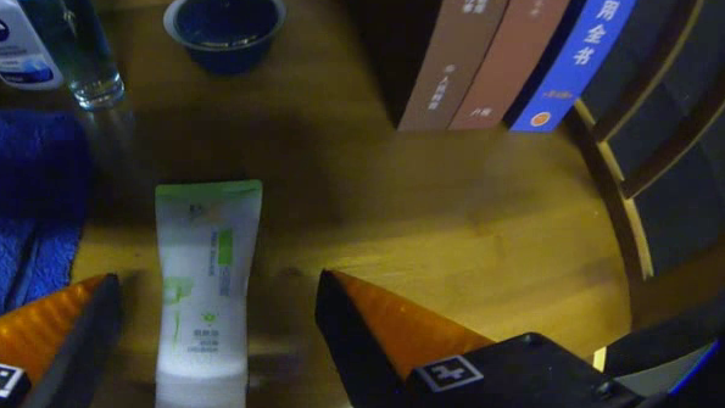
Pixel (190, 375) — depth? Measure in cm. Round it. About 14 cm from the camera.
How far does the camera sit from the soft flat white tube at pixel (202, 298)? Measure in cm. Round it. Somewhere near 16 cm.
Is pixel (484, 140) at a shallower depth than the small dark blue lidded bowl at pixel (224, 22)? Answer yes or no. No
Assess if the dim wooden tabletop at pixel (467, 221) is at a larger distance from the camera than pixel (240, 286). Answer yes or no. Yes
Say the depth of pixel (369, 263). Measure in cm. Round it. Somewhere near 19 cm.
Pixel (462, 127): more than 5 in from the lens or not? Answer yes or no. Yes
